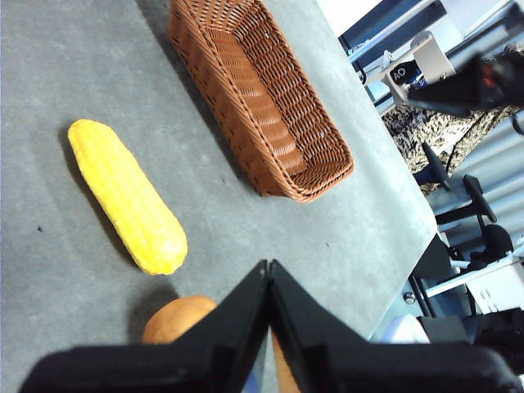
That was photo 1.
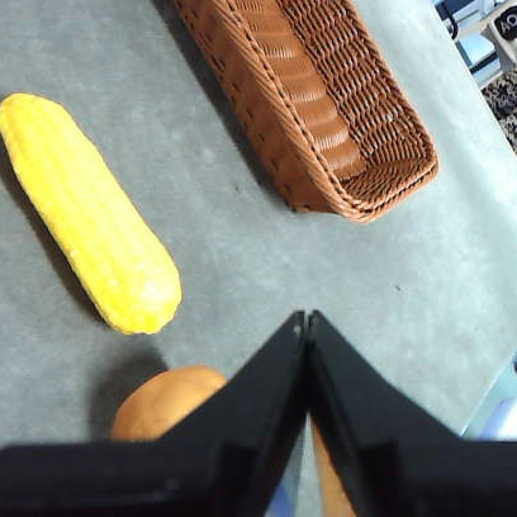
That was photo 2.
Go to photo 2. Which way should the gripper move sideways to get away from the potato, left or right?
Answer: Right.
